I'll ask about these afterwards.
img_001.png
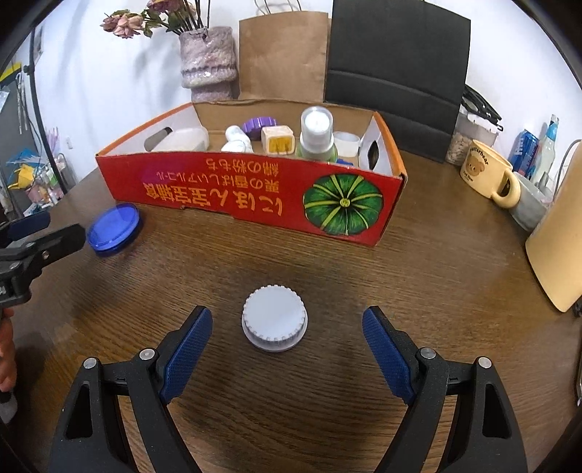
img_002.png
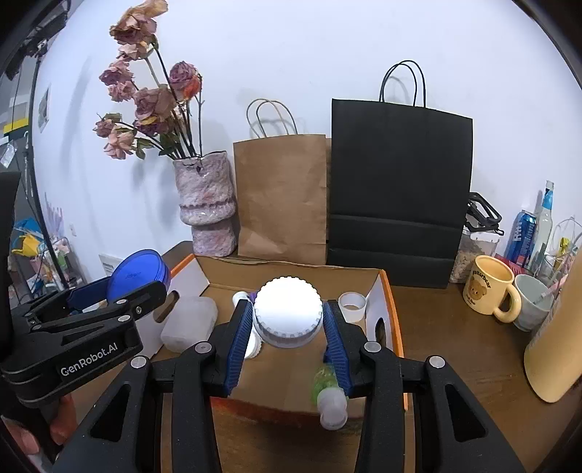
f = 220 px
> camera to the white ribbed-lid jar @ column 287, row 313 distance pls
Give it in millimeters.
111 mm
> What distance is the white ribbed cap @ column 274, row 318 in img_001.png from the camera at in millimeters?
122 mm
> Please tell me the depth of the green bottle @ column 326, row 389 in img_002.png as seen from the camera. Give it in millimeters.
144 mm
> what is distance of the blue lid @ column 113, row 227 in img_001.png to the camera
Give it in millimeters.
173 mm
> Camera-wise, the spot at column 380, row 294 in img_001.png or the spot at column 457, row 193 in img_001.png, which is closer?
the spot at column 380, row 294 in img_001.png
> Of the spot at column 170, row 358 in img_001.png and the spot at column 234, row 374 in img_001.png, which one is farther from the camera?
the spot at column 234, row 374 in img_001.png
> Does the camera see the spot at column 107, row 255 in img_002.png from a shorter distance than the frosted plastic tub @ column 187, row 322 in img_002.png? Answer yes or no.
no
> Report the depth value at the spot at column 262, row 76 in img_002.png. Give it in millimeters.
385 mm
